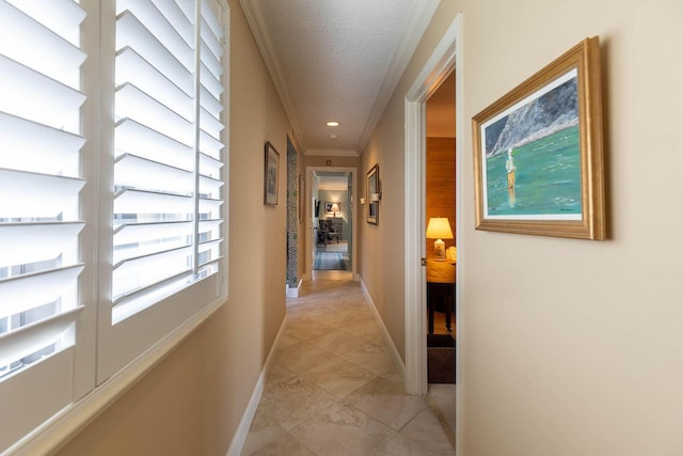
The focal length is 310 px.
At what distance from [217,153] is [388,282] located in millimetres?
2150

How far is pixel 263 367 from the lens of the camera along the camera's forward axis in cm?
231

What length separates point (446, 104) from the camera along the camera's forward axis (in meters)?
3.23

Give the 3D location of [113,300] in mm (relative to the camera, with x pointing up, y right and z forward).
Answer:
(-164, -516, 700)

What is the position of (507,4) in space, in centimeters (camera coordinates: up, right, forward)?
(73, 55, 101)

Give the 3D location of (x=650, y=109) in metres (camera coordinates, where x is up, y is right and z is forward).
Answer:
(0.22, 0.57, 0.57)

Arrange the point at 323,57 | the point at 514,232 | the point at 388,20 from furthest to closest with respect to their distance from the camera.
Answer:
the point at 323,57, the point at 388,20, the point at 514,232

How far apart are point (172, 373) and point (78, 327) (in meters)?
0.47

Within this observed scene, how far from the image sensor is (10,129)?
1.53 feet

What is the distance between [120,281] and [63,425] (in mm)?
300

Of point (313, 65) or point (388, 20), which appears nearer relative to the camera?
point (388, 20)

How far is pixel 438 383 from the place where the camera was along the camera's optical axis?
2385 mm

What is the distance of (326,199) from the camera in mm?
14961

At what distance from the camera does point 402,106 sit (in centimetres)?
246

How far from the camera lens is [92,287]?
2.08 ft

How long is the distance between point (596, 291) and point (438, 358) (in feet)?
7.69

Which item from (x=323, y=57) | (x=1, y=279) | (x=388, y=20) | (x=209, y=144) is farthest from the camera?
(x=323, y=57)

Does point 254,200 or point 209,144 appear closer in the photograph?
point 209,144

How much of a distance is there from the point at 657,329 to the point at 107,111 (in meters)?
1.17

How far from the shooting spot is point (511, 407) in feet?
3.33

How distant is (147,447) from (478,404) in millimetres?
1151

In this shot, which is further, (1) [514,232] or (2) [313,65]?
(2) [313,65]

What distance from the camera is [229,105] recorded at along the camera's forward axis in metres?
1.48
